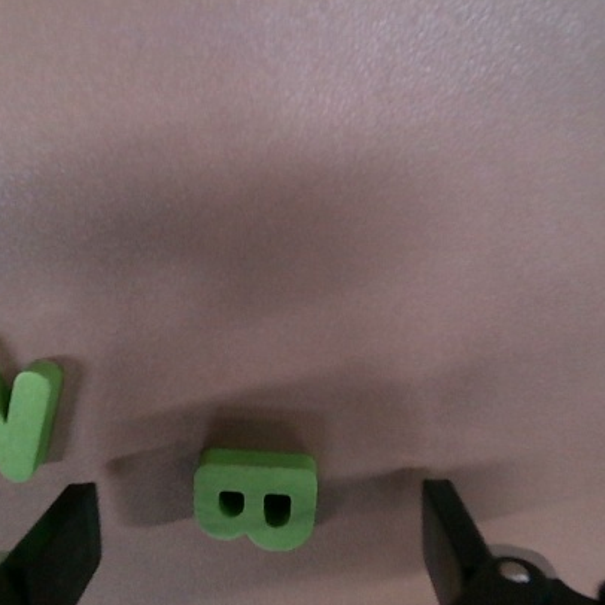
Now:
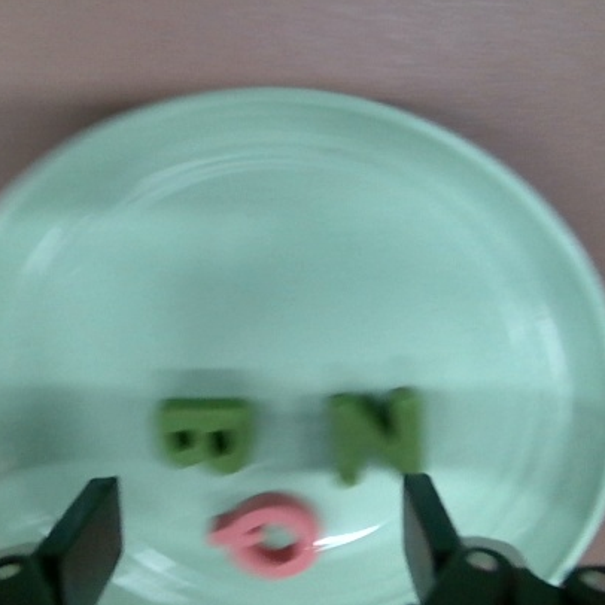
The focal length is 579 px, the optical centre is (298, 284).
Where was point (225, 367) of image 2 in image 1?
out of view
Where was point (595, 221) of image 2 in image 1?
out of view
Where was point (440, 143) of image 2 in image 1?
out of view
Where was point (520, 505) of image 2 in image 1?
out of view
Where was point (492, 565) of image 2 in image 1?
on the gripper
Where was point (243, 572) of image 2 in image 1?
out of view
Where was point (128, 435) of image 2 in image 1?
out of view
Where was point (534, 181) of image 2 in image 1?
out of view
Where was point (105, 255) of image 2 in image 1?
out of view
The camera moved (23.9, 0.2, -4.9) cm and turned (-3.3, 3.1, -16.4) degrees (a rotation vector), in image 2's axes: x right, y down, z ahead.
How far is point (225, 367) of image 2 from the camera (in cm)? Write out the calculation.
Match in image 1: out of view, so can't triangulate
Depth ≈ 18.4 cm
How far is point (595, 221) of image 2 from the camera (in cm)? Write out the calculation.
Match in image 1: out of view, so can't triangulate
Depth ≈ 16.9 cm
